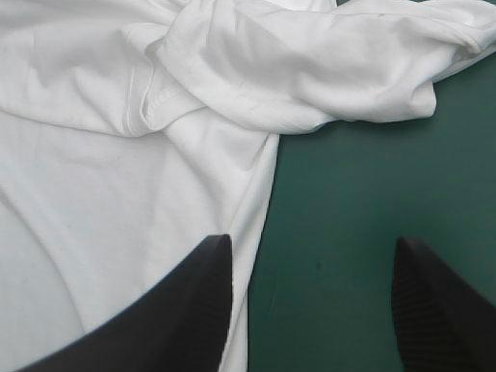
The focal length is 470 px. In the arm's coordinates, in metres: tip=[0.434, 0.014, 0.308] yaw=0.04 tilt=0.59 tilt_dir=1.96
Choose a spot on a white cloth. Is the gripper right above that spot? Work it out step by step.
White cloth: pixel (148, 99)
Where the gripper would land: (376, 248)
Gap right in the picture ~ -0.183 m
Gap up in the picture ~ 0.114 m
Picture right, in the arm's axes = (cos(yaw), sin(yaw)) = (cos(0.04), sin(0.04)) = (0.999, 0.040)
Picture up, in the arm's axes = (-sin(yaw), cos(yaw)) = (-0.040, 0.999)
Move = gap right * picture right + gap up * picture up = -0.183 * (0.999, 0.040) + 0.114 * (-0.040, 0.999) = (-0.187, 0.107) m
Target = tip + move = (0.434, 0.014) + (-0.187, 0.107) = (0.247, 0.121) m
Length of the move = sqrt((-0.187)**2 + 0.107**2) = 0.215 m
Lined up (within 0.02 m)? 0.215 >= 0.02, so no
